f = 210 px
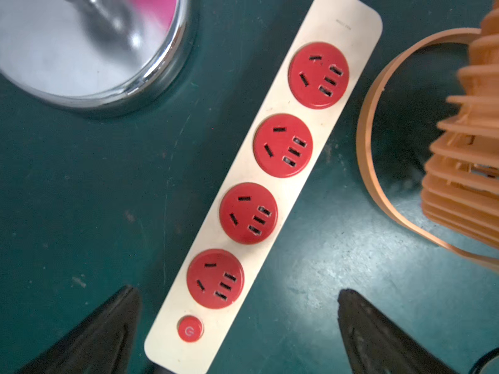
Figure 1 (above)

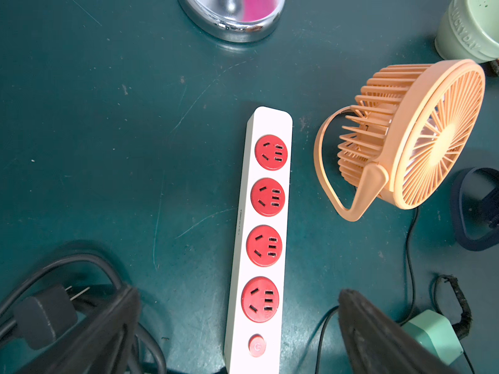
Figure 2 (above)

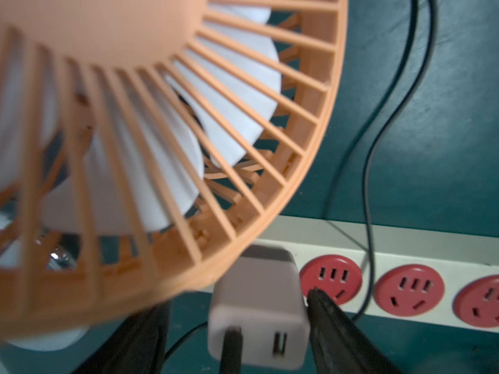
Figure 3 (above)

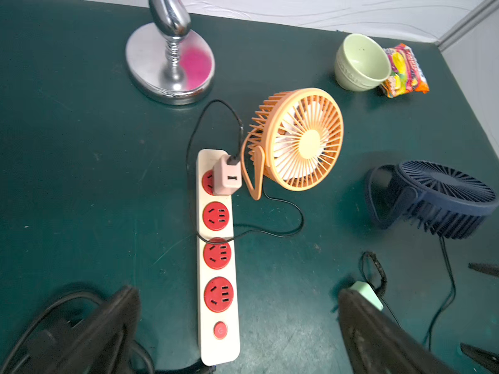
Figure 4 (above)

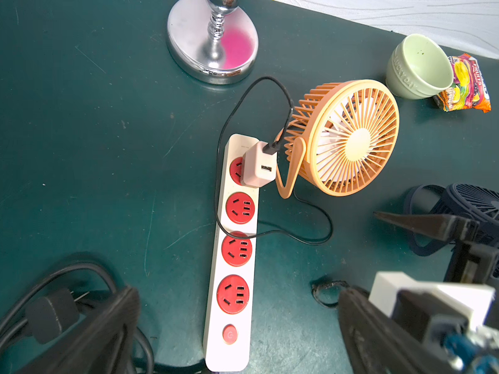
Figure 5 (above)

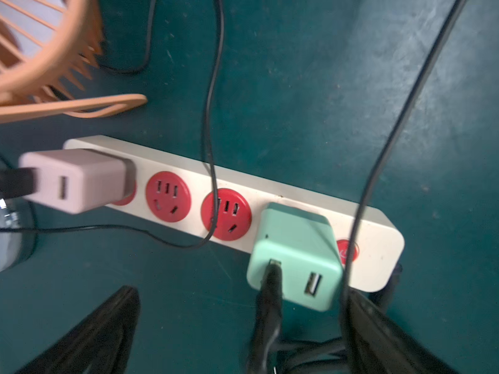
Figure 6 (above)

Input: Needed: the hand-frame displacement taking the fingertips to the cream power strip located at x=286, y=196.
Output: 30 mm to the right, 19 mm up, 54 mm forward
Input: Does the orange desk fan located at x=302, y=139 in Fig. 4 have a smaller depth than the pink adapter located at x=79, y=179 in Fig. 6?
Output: No
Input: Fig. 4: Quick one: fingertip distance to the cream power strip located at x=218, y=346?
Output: 188 mm
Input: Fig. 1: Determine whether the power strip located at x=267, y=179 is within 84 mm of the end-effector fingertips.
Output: Yes
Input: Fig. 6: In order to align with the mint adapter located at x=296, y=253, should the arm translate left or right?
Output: Right
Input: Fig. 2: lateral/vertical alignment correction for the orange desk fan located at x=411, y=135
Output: 134 mm to the right, 44 mm up
